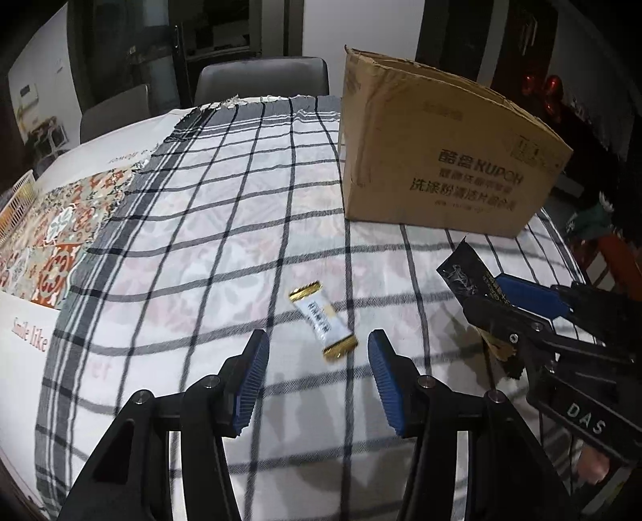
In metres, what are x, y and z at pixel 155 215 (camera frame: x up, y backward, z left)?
(0.067, -0.238, 0.190)

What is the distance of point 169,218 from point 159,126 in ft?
1.318

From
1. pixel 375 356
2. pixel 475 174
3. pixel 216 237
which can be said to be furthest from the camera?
pixel 216 237

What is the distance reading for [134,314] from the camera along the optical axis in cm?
16.9

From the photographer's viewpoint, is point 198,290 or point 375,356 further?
point 198,290

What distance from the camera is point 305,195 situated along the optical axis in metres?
0.258

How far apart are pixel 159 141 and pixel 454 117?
1.629ft

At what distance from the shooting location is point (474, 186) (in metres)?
0.187

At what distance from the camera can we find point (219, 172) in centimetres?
28.4

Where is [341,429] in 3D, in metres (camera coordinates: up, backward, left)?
(-0.101, -0.135, -0.015)

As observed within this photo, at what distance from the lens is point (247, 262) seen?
0.205 meters

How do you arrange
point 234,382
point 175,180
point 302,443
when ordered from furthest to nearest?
point 175,180 > point 302,443 > point 234,382

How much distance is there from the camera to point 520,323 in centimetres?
8.6

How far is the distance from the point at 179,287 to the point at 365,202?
0.180 meters

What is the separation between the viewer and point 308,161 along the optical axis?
0.993ft

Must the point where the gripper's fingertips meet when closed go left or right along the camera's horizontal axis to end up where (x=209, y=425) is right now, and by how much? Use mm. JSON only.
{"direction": "left", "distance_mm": 31}

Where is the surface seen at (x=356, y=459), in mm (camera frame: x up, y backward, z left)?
(-119, -123, -24)

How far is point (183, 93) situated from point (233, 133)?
130.3 centimetres

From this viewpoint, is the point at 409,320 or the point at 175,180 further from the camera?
the point at 175,180

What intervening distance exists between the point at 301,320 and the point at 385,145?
0.146 meters

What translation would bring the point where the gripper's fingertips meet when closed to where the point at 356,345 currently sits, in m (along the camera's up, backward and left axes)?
(-0.017, -0.038, -0.028)

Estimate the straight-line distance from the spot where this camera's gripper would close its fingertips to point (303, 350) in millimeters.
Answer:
41

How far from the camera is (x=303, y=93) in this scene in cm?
51.3

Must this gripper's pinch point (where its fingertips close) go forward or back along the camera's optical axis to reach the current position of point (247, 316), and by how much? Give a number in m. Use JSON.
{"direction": "forward", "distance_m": 0.047}

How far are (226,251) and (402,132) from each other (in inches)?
6.97

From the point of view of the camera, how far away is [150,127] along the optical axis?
428 millimetres

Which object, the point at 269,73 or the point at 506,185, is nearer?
the point at 506,185
